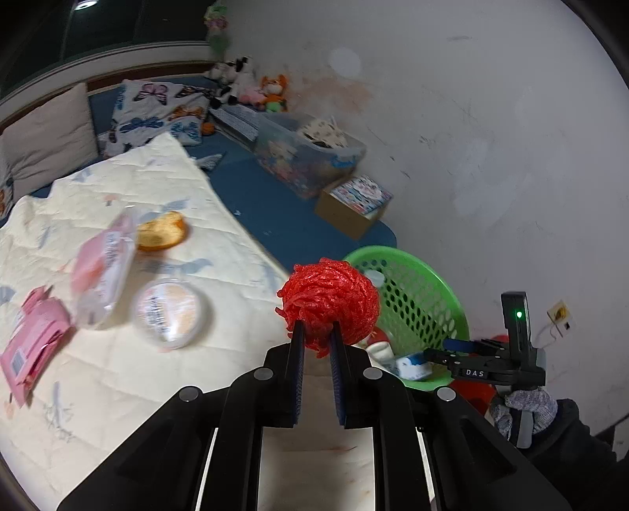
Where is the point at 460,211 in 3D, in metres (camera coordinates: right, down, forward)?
(0.558, -0.214, 0.782)

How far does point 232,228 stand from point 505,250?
3.023 feet

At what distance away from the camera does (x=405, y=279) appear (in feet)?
1.53

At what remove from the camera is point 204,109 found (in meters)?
1.10

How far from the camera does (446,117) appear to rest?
0.66 m

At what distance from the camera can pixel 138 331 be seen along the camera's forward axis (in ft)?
0.60

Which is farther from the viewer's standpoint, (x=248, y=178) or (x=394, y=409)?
(x=248, y=178)

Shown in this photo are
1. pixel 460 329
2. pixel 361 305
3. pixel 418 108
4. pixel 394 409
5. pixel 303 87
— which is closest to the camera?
pixel 394 409

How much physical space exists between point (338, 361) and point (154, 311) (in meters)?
0.17

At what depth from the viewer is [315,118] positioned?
103.6 cm

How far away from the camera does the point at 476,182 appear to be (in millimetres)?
692

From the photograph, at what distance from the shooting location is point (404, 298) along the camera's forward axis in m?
0.49

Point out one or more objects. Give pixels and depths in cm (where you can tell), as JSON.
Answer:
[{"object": "round sealed cup", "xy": [169, 312], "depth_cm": 18.0}, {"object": "pink packet", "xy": [31, 346]}, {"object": "carton", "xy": [411, 364], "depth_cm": 32.8}, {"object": "clear wrapper", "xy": [104, 268]}, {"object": "red mesh ball", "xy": [328, 300]}, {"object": "basket", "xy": [417, 291], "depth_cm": 46.6}]

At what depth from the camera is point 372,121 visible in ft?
2.84

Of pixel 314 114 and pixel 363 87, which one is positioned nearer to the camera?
pixel 363 87

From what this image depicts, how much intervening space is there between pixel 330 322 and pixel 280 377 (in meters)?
0.05

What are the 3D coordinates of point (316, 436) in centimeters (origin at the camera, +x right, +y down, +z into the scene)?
(0.2, 14.9, 17.5)

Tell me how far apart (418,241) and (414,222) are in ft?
0.27
